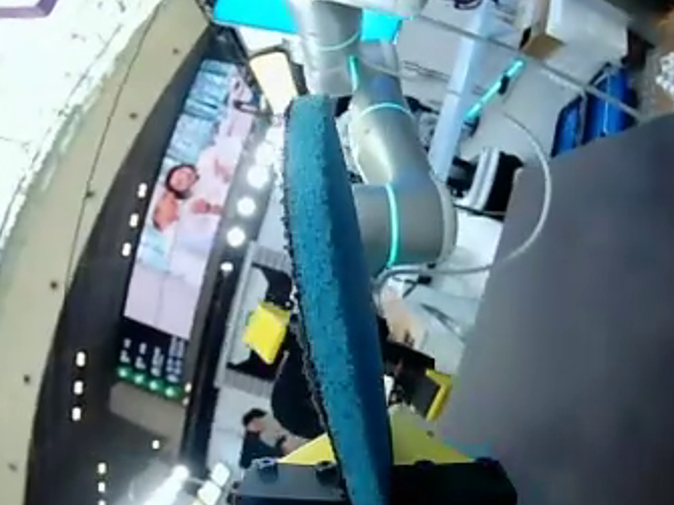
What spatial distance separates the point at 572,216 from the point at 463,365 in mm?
499

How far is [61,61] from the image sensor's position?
154.10 inches

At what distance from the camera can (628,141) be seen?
536mm

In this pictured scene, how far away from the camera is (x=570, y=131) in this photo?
199.7 cm

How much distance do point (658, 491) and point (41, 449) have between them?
22.597 ft

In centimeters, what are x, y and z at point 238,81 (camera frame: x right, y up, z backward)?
(-159.3, 266.7, -620.1)

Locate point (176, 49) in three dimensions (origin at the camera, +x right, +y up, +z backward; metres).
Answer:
(-2.521, 3.067, -5.652)

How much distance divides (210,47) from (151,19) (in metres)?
1.341

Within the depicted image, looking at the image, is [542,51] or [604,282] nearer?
[604,282]

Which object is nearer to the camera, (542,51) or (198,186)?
(542,51)

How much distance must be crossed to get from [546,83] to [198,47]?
533.3 cm

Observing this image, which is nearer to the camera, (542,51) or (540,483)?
(540,483)

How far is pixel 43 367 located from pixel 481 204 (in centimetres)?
596.0

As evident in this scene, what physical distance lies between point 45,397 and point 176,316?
8.279ft

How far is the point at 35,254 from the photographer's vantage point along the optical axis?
4.549m

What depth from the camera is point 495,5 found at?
7.415 feet

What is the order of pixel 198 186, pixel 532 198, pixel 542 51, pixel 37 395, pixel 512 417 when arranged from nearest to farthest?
pixel 512 417, pixel 532 198, pixel 542 51, pixel 37 395, pixel 198 186

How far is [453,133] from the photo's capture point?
2.393 m

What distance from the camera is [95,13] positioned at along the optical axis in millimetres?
3998

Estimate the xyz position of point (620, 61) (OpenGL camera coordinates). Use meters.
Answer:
(1.350, 0.947, -1.578)

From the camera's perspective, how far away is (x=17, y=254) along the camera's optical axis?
4.252 metres

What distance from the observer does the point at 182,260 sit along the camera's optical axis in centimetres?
637.5

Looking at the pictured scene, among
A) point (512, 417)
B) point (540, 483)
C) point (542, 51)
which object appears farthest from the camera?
point (542, 51)
